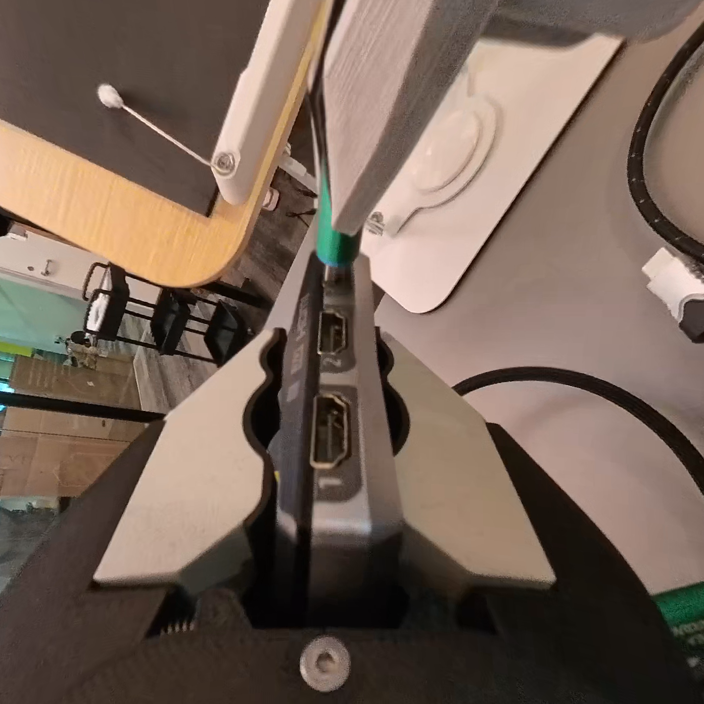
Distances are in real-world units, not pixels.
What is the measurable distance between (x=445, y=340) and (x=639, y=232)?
126 mm

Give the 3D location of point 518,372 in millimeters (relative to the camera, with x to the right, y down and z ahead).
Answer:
(97, 14, 246)

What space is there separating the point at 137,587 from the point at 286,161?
24.9 cm

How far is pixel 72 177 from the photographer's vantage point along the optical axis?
0.810ft

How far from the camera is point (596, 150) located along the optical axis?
0.853 feet

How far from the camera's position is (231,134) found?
208 millimetres

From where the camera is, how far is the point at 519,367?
0.811 ft

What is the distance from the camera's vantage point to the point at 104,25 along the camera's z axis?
0.763 ft

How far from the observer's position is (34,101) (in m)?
0.24

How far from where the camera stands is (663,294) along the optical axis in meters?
0.20

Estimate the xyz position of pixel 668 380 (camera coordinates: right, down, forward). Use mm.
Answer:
(150, 15, 202)

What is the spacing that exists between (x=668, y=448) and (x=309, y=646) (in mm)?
211

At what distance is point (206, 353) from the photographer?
2.61 m

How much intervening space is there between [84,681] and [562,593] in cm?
6.5

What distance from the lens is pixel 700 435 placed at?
0.617ft

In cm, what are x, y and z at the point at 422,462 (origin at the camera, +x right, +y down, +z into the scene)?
(1.4, 2.3, 8.2)
